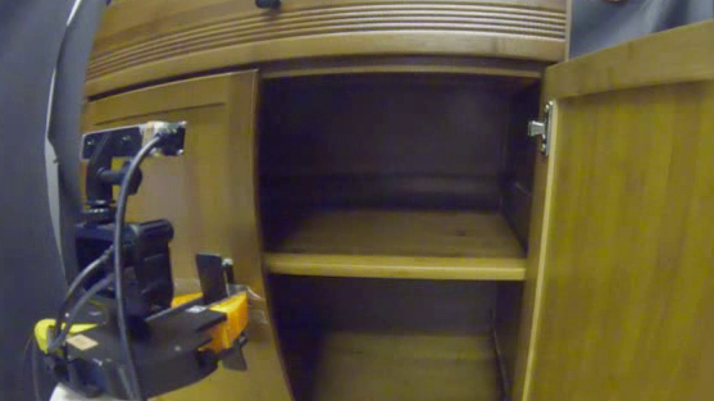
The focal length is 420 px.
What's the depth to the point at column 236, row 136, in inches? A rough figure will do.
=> 16 inches, roughly.
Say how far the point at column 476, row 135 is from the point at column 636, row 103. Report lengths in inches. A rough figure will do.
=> About 20 inches, straight-line.
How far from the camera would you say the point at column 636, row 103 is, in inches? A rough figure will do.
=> Its depth is about 7 inches.
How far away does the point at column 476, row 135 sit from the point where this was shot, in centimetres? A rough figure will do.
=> Roughly 69 centimetres.
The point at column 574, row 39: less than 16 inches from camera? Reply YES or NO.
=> NO
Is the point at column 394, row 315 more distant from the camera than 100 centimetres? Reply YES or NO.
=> NO
